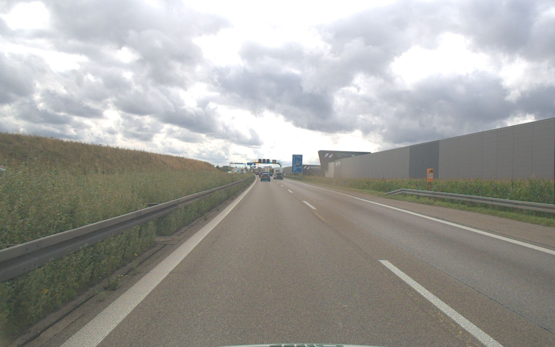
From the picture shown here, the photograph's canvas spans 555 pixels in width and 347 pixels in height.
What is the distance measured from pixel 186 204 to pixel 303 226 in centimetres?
360

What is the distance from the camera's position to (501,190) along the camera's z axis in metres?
25.8

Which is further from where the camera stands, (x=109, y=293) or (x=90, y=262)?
(x=90, y=262)

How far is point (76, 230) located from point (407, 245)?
266 inches

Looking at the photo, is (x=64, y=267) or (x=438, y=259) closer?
(x=64, y=267)

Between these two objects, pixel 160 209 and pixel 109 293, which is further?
pixel 160 209

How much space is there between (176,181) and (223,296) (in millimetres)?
9500

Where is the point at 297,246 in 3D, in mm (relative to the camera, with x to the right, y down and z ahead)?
(326, 1546, 9992)

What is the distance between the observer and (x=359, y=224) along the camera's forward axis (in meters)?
14.2

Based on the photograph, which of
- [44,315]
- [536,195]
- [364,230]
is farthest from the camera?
[536,195]

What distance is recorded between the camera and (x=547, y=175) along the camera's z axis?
907 inches

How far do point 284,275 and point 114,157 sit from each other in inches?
3059

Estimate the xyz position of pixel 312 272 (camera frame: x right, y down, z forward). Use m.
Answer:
(0.47, 1.50, 7.24)

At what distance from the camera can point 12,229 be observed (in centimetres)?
472

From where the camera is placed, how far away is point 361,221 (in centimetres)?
1522

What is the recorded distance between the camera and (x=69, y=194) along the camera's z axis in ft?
21.2

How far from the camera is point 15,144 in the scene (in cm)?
4967

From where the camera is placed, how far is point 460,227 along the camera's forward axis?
13992 mm

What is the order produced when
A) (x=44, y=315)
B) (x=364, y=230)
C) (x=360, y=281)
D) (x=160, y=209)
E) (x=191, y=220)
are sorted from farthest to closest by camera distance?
1. (x=191, y=220)
2. (x=364, y=230)
3. (x=160, y=209)
4. (x=360, y=281)
5. (x=44, y=315)

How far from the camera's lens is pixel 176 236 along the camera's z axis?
11.0 metres

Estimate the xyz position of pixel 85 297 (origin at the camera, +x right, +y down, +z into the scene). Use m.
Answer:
(-2.43, 1.50, 5.78)

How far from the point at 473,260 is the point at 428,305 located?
3502 mm

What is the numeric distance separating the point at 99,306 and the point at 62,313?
404 millimetres
